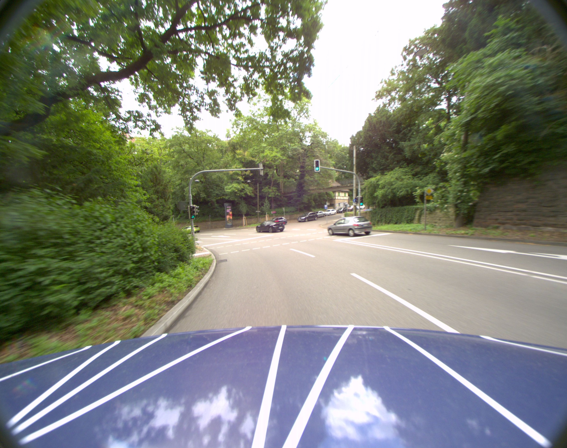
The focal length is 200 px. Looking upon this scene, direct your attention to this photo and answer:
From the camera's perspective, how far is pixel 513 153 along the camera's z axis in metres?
8.95

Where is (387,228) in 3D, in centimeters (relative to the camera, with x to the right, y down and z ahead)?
(788, 15, 1521)

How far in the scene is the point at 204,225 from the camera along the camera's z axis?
42.4 metres

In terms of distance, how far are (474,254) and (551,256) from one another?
1731mm

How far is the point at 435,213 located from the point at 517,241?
20.5 ft

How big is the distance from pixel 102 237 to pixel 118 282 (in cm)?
98

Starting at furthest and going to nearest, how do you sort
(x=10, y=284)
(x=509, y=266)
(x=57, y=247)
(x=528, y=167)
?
1. (x=528, y=167)
2. (x=509, y=266)
3. (x=57, y=247)
4. (x=10, y=284)

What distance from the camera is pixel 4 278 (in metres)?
2.43

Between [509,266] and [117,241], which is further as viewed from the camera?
[509,266]

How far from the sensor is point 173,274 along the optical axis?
596 centimetres

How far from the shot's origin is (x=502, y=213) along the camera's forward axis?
32.1 feet

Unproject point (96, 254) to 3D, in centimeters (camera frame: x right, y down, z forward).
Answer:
(-366, 55, 388)

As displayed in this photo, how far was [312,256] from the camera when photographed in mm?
9038

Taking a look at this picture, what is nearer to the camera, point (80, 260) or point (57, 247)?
point (57, 247)

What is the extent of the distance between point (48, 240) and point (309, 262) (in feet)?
22.3

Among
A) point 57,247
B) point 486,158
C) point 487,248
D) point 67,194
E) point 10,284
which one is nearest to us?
point 10,284

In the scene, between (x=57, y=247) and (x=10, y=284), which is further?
(x=57, y=247)

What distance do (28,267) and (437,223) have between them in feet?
59.1

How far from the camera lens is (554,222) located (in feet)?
26.7

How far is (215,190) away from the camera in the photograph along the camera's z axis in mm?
41399

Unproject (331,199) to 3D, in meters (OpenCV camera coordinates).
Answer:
(13.83, -7.76, 58.12)

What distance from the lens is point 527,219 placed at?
8.89m

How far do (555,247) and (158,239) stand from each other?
13188 millimetres
